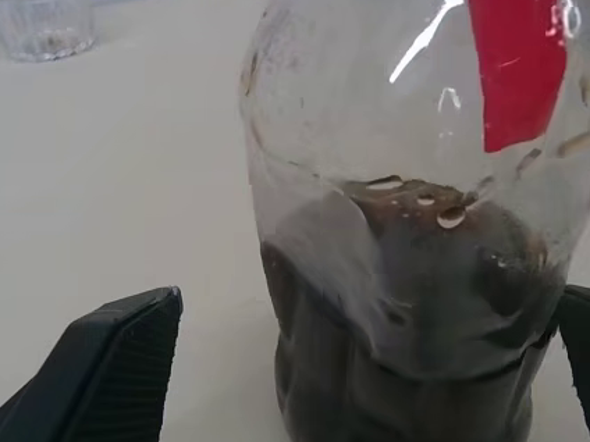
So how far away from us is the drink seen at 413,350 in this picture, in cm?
approx. 8.8 cm
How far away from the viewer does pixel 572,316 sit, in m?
approx. 0.089 m
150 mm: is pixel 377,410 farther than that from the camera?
no
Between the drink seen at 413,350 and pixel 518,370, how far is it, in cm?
approx. 2.1 cm
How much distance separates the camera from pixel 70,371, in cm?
approx. 6.8 cm
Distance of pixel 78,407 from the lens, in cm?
approx. 6.3 cm
